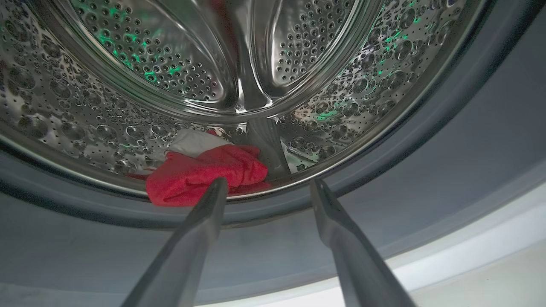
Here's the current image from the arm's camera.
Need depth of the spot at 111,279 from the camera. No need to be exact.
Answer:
Depth: 131 mm.
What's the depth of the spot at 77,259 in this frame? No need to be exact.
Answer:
It's about 130 mm away.
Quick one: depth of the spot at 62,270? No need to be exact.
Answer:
That's 119 mm.
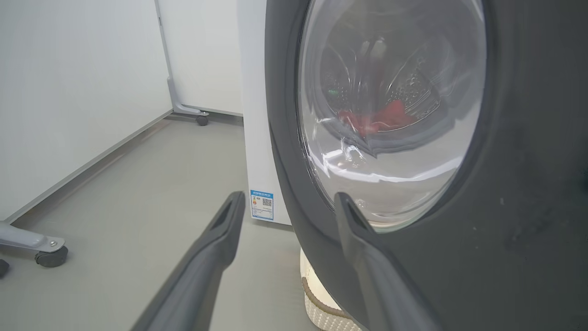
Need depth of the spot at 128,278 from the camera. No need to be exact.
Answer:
Depth: 496 mm.
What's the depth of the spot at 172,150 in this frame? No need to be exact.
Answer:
It's about 936 mm away.
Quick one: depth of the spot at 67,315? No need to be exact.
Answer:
That's 418 mm.
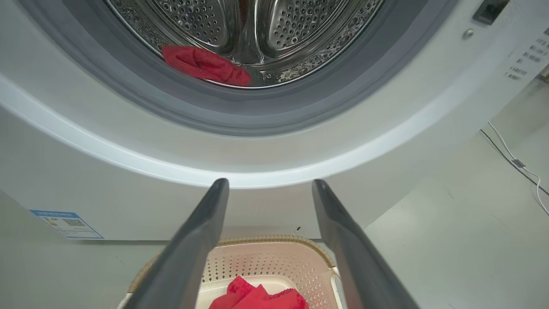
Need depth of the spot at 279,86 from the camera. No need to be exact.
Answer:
Depth: 248 mm.
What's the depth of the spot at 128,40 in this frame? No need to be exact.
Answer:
It's about 185 mm away.
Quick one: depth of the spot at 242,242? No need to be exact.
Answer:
That's 306 mm.
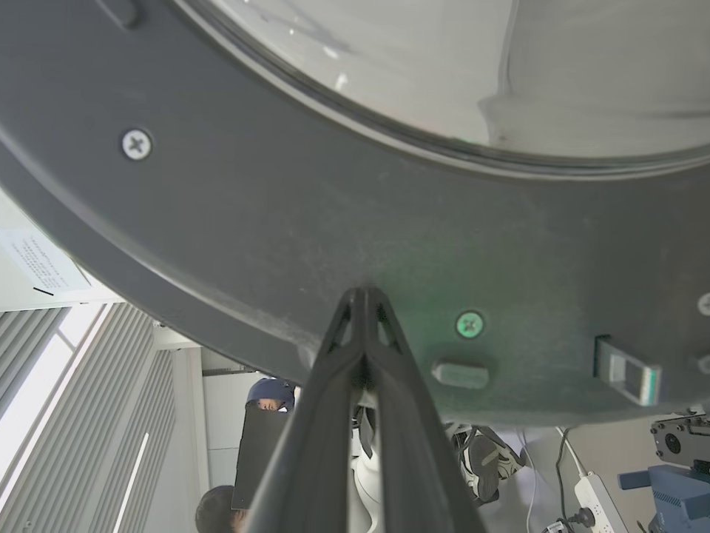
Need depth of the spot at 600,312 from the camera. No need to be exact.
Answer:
Depth: 112 mm.
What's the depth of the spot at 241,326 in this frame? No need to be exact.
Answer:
It's about 110 mm away.
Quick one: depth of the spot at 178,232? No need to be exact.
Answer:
That's 103 mm.
